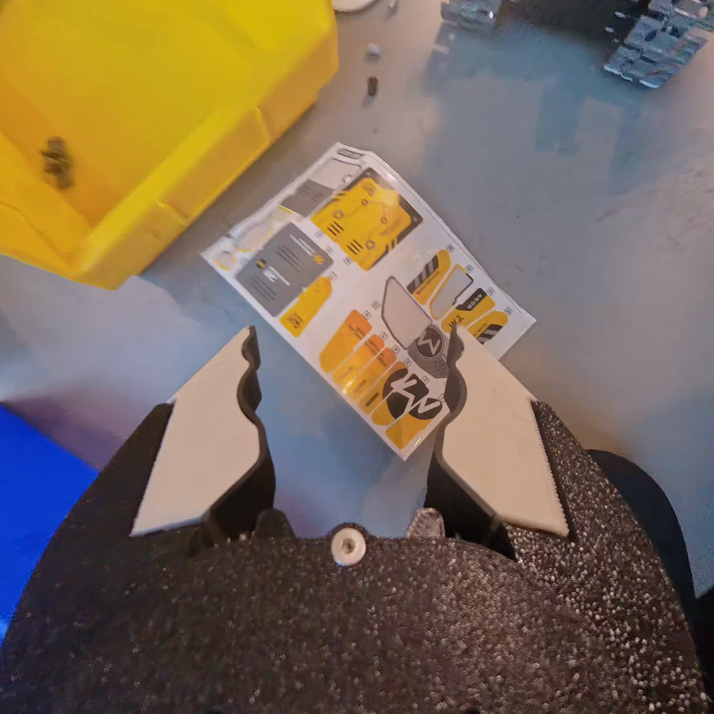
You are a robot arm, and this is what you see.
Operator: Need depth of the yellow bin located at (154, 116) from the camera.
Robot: Approximately 22.2 cm.
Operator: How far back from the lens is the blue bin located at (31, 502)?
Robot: Approximately 15.3 cm.
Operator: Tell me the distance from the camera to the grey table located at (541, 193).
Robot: Approximately 20.6 cm.
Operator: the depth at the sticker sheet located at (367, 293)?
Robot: Approximately 20.7 cm.
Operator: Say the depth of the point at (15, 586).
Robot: Approximately 11.4 cm.
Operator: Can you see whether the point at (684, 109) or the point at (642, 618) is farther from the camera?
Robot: The point at (684, 109).
